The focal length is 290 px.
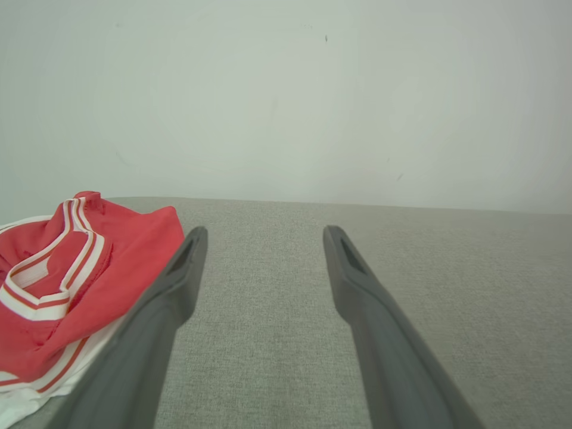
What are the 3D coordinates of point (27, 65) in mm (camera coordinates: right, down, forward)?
(-512, -298, 522)

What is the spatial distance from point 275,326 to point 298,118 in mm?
450

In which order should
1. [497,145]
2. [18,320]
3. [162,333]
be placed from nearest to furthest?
1. [162,333]
2. [18,320]
3. [497,145]

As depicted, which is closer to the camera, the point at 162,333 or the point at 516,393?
the point at 162,333

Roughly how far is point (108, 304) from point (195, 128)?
457 mm

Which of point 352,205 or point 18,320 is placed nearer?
point 18,320

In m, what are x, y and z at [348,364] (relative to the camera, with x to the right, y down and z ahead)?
(0.046, 0.112, 0.213)

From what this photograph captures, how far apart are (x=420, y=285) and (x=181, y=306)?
0.272 meters

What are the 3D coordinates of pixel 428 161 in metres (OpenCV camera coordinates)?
(0.296, -0.109, 0.627)

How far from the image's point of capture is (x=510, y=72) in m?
0.561

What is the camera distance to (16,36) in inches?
19.68

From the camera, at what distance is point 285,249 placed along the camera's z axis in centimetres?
33.2

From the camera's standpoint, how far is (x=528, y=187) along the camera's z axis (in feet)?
2.154

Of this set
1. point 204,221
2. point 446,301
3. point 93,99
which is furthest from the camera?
point 93,99

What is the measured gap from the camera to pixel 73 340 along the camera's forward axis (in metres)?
0.174

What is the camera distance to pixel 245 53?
1.755 ft

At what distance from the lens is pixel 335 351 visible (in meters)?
0.221

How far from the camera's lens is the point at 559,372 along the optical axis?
0.220m

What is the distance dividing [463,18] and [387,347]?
65.4cm

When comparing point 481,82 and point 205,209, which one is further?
point 481,82

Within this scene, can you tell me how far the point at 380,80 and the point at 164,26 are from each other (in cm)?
41.0

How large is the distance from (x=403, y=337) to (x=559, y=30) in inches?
29.35

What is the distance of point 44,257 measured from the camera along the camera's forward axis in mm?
241
